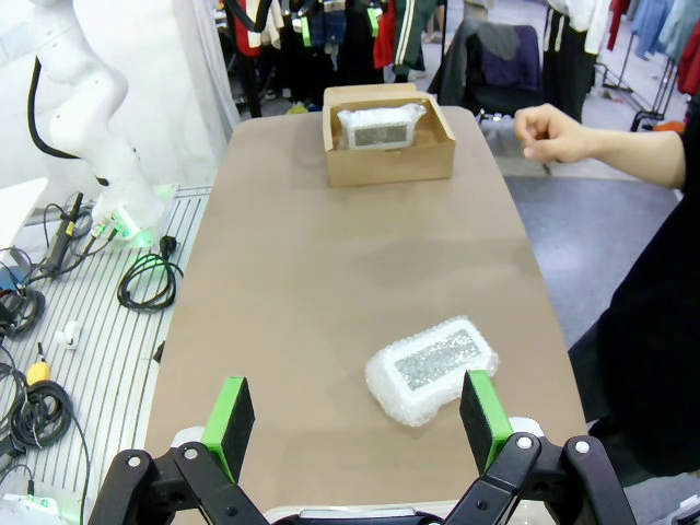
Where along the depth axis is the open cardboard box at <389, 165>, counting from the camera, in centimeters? ~72.8 centimeters
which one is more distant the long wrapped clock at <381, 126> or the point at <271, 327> the long wrapped clock at <381, 126>
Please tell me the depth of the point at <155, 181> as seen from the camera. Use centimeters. ~209.1 centimeters
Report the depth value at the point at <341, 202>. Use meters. ~0.732 meters
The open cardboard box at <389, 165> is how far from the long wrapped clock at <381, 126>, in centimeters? ~10.5 centimeters
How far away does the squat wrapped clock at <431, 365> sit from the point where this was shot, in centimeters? ~45.0 centimeters
